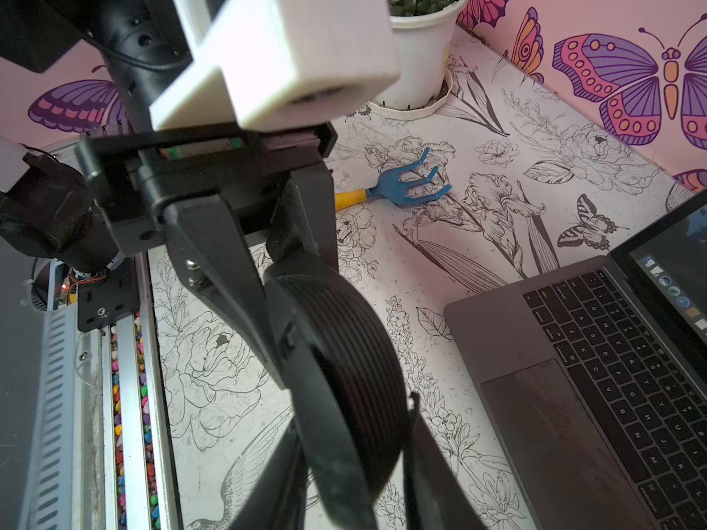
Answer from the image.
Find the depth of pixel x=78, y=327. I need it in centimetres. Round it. 37 centimetres.
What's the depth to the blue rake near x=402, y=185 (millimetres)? 437 millimetres.
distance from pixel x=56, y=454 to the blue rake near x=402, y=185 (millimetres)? 498 millimetres.
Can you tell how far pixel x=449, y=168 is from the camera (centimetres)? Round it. 46 centimetres.
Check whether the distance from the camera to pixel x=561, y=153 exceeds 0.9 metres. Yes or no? No.
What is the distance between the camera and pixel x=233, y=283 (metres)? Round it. 0.11 metres.
